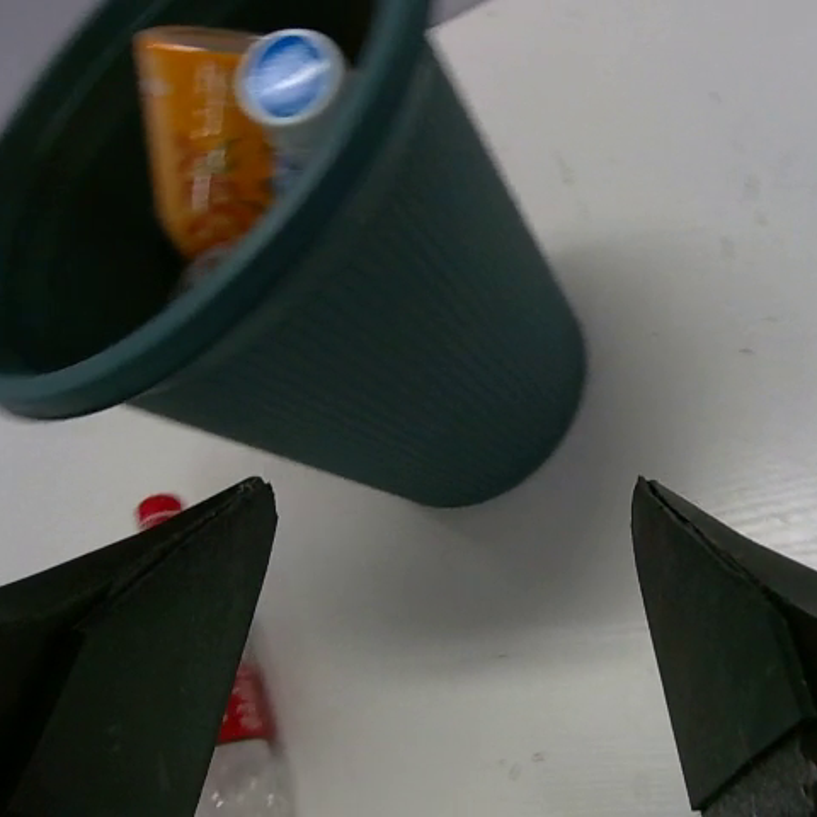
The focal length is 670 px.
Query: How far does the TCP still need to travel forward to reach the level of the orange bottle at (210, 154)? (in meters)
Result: 0.151m
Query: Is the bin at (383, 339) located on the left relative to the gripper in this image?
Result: yes
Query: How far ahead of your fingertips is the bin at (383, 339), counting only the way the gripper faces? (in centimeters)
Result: 8.9cm
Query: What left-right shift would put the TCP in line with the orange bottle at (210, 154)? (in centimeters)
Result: left: 9.6cm
